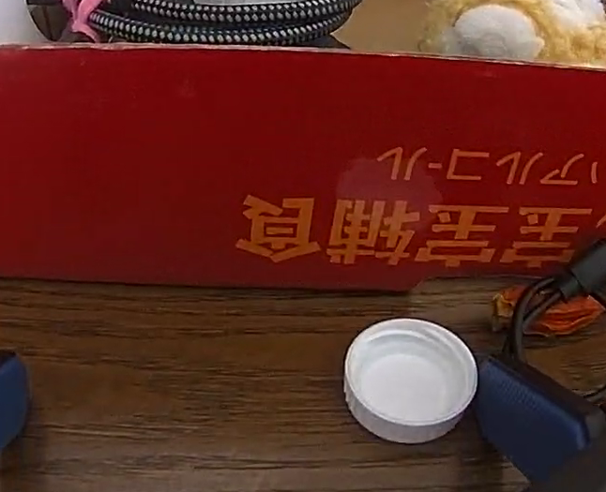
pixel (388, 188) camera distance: 155 mm
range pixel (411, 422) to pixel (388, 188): 51 mm
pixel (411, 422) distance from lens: 145 mm
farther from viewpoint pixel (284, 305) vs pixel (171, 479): Pixel (284, 305)
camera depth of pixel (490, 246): 169 mm
